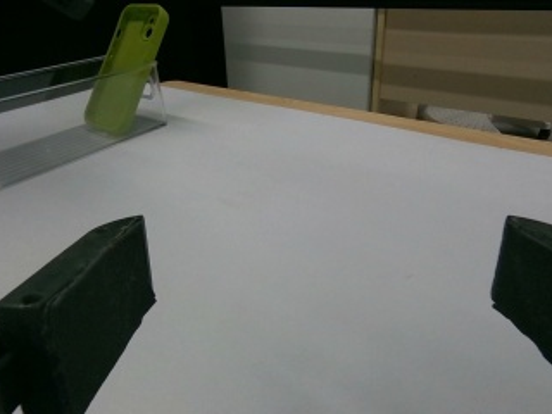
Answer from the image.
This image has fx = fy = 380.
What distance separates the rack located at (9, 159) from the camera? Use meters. About 0.344 metres
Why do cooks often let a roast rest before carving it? Resting lets the juices settle back into the meat so it stays moist when cut.
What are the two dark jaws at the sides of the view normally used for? Gripping and picking up objects
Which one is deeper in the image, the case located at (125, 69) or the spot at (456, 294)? The case located at (125, 69)
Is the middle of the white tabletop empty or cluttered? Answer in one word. Empty
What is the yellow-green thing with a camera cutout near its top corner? A phone case
